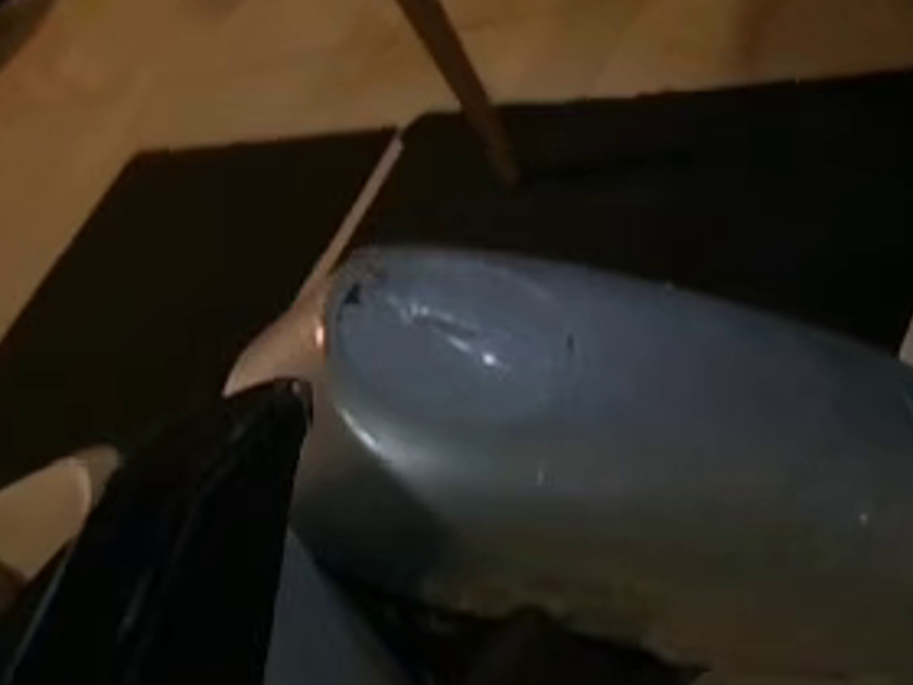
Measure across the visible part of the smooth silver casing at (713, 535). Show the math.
Physical size ~ 8.7 cm
Edge pixels: (672, 662), (785, 321)
Size in the image = sqrt((785 - 672)**2 + (662 - 321)**2) = 359 px
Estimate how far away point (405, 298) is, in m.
0.298
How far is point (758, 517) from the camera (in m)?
0.294
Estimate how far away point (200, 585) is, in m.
0.084
